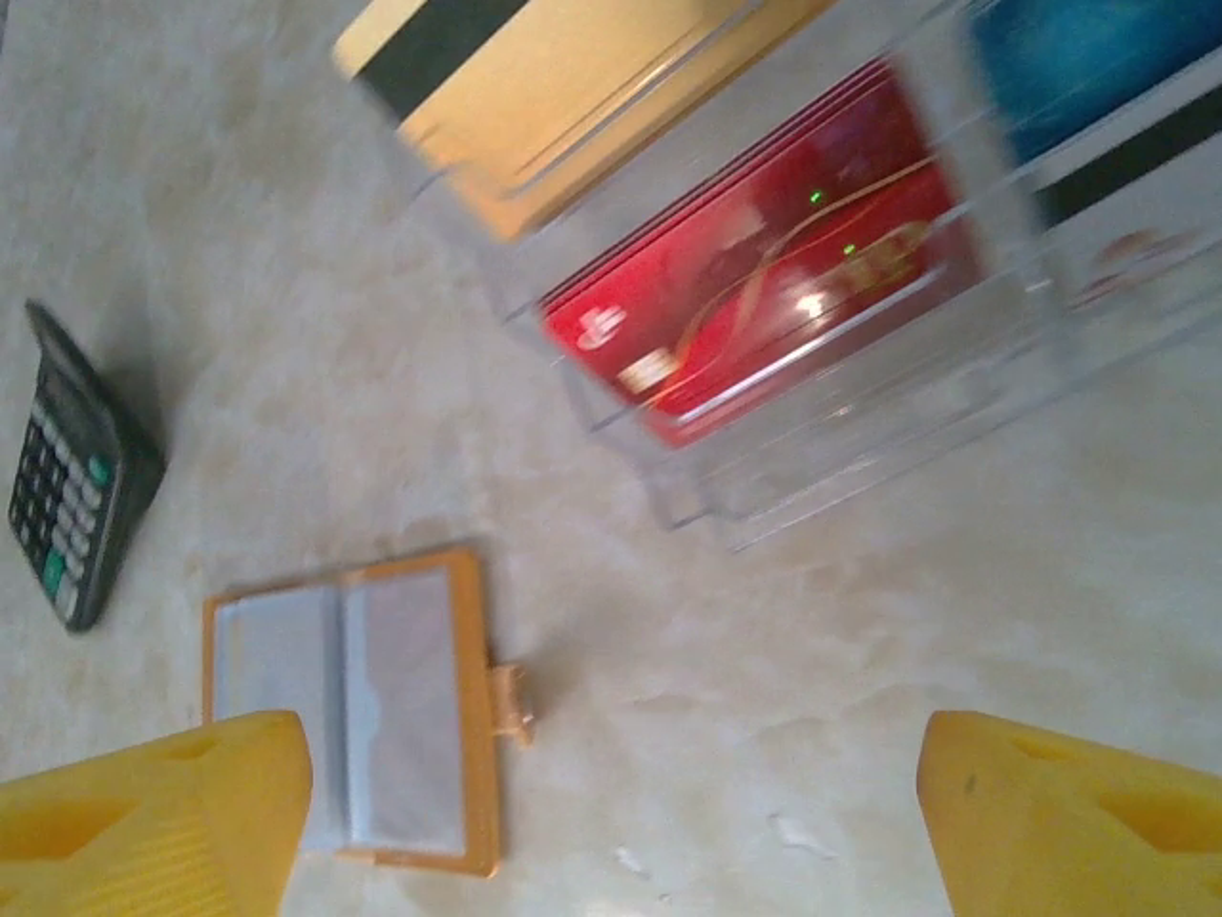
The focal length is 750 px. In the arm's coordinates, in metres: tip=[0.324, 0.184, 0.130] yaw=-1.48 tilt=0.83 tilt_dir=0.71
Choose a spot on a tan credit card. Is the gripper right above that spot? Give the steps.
Tan credit card: at (520, 96)
Going straight down, the gripper lands at: (864, 678)
Error right in the image ≈ -0.038 m
Error up in the image ≈ 0.124 m
Image right, in the arm's axes = (cos(yaw), sin(yaw)) = (cos(-1.48), sin(-1.48)) = (0.091, -0.996)
Image up, in the arm's axes = (-sin(yaw), cos(yaw)) = (0.996, 0.091)
Move = error right × image right + error up × image up = -0.038 × (0.091, -0.996) + 0.124 × (0.996, 0.091) = (0.120, 0.049) m
New position = tip + move = (0.324, 0.184) + (0.120, 0.049) = (0.444, 0.233) m
Distance to move = √(0.120² + 0.049²) = 0.130 m
Lined up (within 0.02 m)? 0.130 ≥ 0.02, so no
